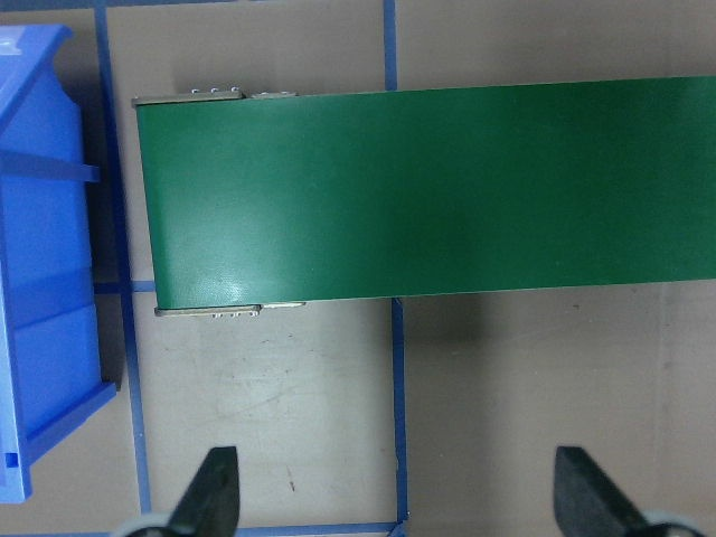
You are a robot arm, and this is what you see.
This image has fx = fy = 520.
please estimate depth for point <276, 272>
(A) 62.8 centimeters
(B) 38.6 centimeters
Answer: (B)
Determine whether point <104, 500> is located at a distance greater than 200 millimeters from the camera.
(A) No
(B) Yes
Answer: (B)
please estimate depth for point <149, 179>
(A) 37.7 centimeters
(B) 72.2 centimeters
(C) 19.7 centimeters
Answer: (A)
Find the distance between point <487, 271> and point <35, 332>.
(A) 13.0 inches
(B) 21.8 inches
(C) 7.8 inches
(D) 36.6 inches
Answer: (A)
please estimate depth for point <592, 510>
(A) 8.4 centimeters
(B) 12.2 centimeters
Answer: (B)
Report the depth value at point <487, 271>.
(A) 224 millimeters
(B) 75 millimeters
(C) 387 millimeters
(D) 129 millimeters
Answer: (C)
